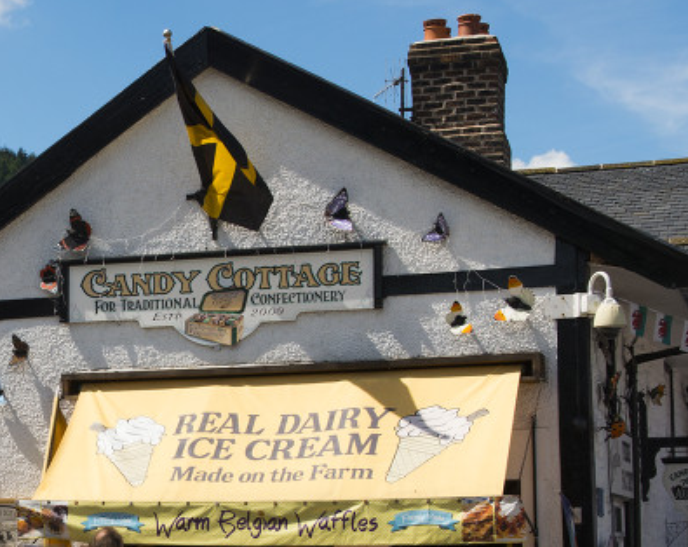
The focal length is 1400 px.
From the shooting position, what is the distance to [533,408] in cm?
1065

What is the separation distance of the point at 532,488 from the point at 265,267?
279 centimetres

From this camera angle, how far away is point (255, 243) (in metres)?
11.5

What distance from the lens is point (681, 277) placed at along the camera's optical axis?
11075mm

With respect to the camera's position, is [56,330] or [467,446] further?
[56,330]

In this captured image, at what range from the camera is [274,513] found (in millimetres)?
9915

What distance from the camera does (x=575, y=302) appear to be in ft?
35.1

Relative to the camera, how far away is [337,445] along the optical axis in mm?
10434

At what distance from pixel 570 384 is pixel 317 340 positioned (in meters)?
2.06

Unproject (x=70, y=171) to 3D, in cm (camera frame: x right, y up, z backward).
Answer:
(-232, 86, -1195)

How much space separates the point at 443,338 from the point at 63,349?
3241 mm

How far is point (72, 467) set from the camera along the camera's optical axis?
1086 centimetres

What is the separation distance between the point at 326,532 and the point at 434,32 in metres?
6.98

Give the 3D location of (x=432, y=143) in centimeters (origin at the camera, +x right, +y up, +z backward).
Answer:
(69, 100, -1102)

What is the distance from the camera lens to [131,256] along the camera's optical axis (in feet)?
38.5

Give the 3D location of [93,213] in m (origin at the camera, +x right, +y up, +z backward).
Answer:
(-2.13, 0.51, -11.92)

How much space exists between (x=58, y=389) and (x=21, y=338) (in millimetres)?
554

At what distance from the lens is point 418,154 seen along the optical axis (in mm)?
11115

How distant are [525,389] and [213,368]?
2545 millimetres
